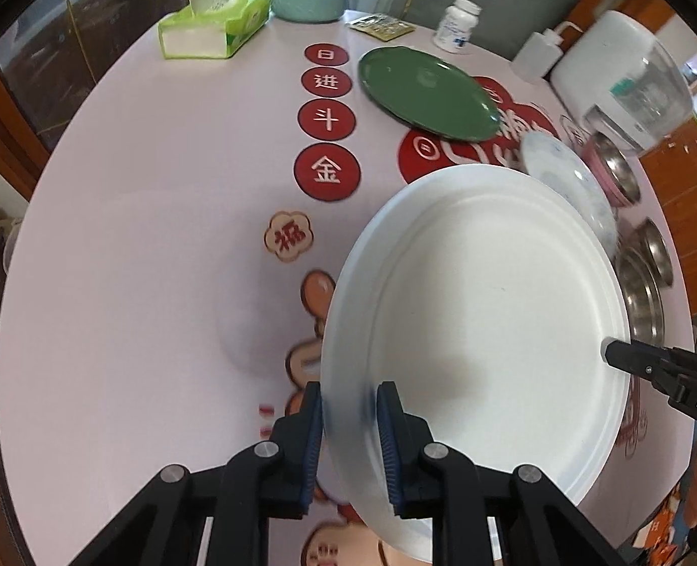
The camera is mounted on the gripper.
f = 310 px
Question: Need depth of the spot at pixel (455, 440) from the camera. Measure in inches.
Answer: 5.4 in.

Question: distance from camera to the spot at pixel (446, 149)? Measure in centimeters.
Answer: 28.7 cm.

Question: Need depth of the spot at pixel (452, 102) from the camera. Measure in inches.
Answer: 12.2 in.

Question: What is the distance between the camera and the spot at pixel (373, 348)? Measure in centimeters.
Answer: 12.5 cm.

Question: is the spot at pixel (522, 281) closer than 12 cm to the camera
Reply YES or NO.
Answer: NO.

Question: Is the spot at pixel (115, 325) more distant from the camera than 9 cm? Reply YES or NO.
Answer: YES.

